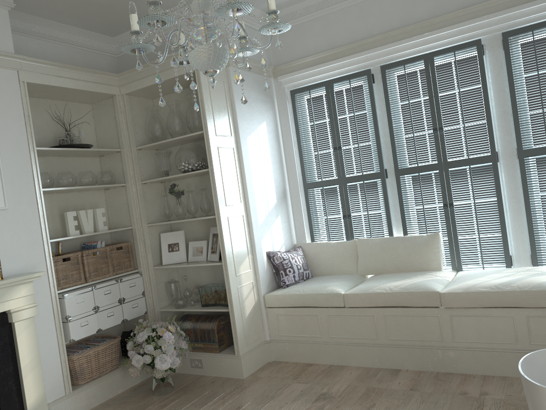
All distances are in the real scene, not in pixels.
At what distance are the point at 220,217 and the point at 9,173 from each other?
1.60 meters

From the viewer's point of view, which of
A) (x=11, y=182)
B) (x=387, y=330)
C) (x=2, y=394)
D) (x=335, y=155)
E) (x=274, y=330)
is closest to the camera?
(x=2, y=394)

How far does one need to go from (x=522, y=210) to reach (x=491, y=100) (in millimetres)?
955

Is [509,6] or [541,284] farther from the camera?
[509,6]

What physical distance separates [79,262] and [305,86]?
2.72 m

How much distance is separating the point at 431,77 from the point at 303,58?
1279mm

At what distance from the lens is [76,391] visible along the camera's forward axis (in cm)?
371

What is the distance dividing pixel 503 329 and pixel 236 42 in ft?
10.7

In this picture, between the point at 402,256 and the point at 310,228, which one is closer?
the point at 402,256

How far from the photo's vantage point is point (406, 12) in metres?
4.22

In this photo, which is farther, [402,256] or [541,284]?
[402,256]

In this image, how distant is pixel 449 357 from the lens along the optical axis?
11.6 feet

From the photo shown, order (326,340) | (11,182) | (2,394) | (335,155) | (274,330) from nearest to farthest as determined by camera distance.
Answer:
1. (2,394)
2. (11,182)
3. (326,340)
4. (274,330)
5. (335,155)

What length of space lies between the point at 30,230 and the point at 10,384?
1079 mm

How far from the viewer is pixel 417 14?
4173 millimetres

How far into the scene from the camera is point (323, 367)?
4.00 m

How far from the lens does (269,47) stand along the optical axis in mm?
4945

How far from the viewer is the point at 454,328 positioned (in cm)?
349

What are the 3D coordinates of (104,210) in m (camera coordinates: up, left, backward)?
(-0.05, 1.64, -4.61)

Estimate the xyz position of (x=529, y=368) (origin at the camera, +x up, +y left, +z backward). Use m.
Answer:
(-0.65, -1.01, -1.87)

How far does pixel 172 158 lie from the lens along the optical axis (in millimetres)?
4689

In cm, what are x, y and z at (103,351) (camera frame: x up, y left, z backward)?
(-123, 143, -398)

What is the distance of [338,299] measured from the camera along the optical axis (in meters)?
3.94
